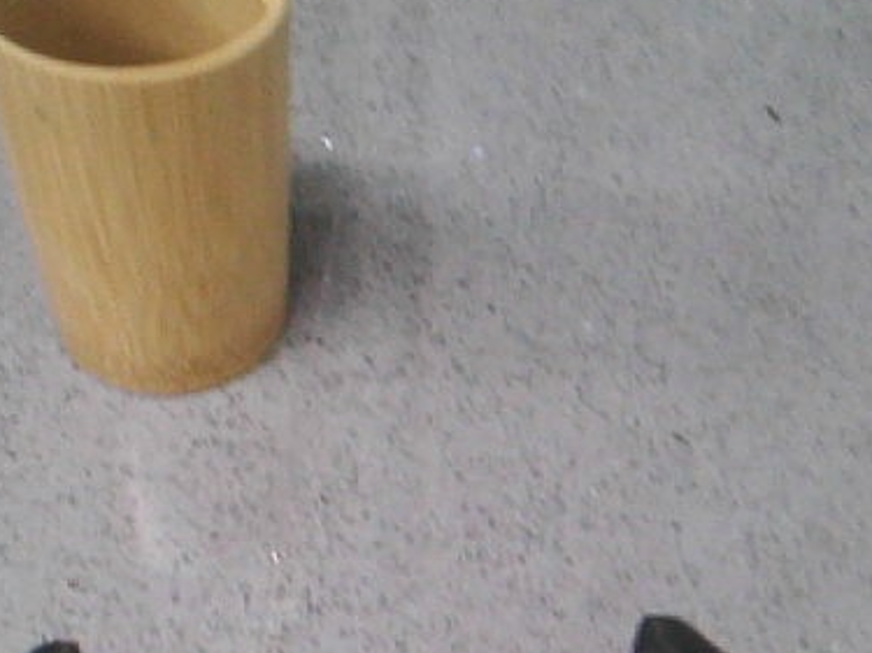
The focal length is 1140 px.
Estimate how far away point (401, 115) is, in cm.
45.6
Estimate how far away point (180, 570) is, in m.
0.333
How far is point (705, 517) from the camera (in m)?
0.354
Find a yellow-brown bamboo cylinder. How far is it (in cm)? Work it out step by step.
Pixel: (129, 10)
Opposite edges: (15, 175), (287, 95)
Size in the image = √((287 - 15)² + (175 - 95)²) = 284 px
Real size ≈ 7.3 cm
Depth = focal length × real size / size in the image = 1140 × 7.3 / 284 = 29.3 cm
